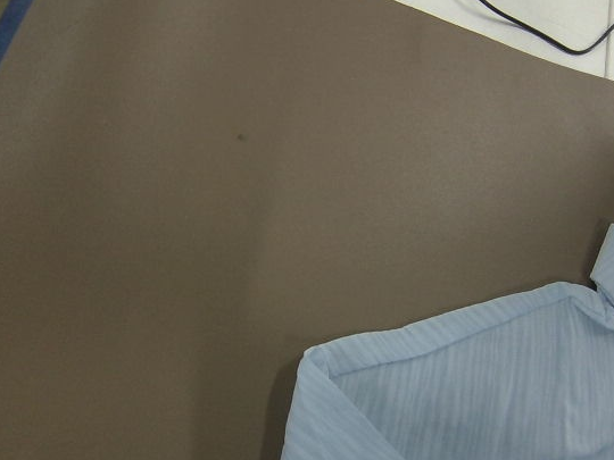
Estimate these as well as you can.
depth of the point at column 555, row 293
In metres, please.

0.277 m.

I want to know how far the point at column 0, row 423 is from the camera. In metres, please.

0.203 m.

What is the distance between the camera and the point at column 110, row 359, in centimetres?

22.0 cm.

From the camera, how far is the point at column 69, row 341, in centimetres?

21.8 cm.

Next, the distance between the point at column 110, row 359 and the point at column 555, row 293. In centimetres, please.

22.1 cm.

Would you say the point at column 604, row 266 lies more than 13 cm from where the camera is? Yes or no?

Yes.

